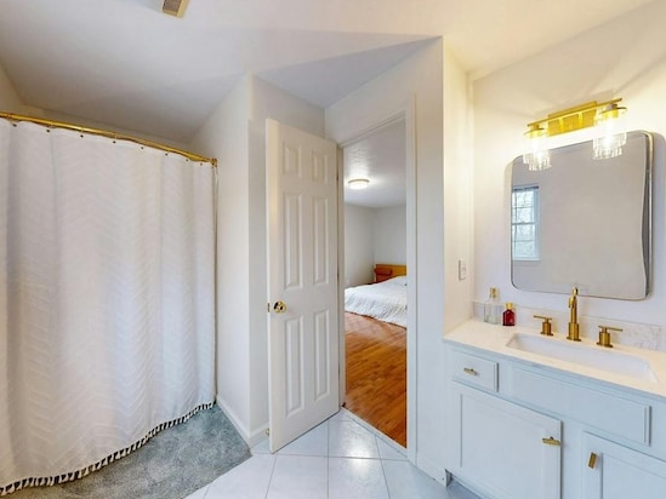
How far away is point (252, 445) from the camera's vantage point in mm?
1668

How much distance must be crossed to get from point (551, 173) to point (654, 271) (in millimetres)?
612

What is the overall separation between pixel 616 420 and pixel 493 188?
3.90 feet

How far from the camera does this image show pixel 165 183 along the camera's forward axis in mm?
1828

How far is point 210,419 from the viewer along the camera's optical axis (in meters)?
1.90

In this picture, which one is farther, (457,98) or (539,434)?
(457,98)

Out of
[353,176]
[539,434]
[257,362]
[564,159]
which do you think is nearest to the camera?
[539,434]

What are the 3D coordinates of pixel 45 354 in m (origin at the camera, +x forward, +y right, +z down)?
(1.35, -1.56, 0.57)

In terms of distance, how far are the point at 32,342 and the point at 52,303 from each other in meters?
0.21

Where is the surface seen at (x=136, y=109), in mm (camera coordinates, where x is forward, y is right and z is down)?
(2005, -1546, -1095)

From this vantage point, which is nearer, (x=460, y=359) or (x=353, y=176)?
(x=460, y=359)

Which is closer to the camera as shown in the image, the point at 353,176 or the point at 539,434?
the point at 539,434

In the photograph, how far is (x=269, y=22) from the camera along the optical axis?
1272mm

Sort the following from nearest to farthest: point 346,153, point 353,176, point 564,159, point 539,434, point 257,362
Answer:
point 539,434
point 564,159
point 257,362
point 346,153
point 353,176

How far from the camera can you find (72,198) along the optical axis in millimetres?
1434

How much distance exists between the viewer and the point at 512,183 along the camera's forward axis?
1.61m

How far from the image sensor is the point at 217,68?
5.22ft

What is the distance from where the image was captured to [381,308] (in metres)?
4.40

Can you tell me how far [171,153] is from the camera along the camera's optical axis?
6.08ft

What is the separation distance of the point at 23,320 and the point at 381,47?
2.39 meters

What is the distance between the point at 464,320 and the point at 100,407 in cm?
223

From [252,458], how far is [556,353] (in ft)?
5.78

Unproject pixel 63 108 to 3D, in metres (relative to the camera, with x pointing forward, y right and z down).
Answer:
(1.93, -2.07, -1.08)
